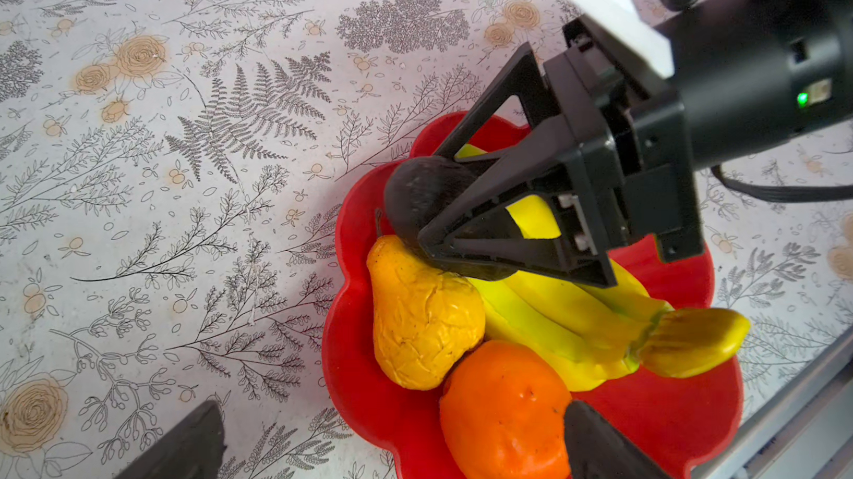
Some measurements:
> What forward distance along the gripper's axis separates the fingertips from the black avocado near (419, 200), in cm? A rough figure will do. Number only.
10
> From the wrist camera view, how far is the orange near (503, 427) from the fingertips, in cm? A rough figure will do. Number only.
10
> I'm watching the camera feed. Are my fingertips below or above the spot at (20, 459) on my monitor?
Above.
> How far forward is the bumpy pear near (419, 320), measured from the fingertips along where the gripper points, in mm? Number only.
76
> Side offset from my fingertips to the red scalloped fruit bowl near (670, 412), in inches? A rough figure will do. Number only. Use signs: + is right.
+6
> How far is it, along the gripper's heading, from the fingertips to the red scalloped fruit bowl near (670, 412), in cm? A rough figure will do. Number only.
7
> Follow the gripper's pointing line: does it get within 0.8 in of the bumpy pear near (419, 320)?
No.
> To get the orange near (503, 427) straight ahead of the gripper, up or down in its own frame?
down
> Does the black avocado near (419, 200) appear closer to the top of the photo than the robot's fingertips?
Yes.
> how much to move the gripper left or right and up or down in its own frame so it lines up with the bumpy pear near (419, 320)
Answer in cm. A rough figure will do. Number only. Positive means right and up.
+1, -4
